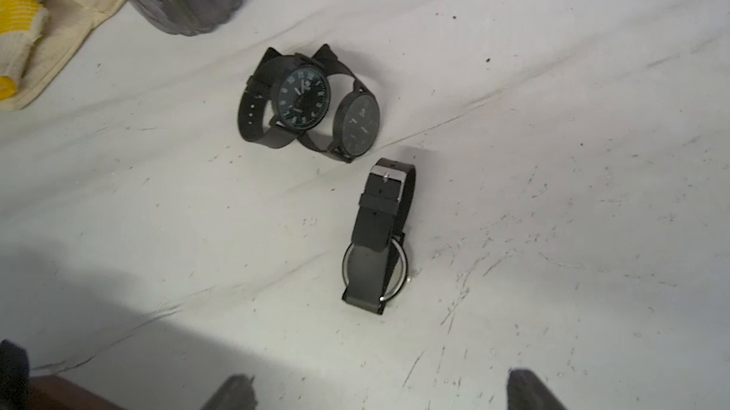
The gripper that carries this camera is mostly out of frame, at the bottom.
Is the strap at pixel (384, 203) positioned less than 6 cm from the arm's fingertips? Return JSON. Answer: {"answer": false}
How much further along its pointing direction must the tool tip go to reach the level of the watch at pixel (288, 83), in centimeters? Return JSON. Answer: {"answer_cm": 18.0}
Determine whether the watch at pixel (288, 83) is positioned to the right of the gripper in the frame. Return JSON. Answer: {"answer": false}
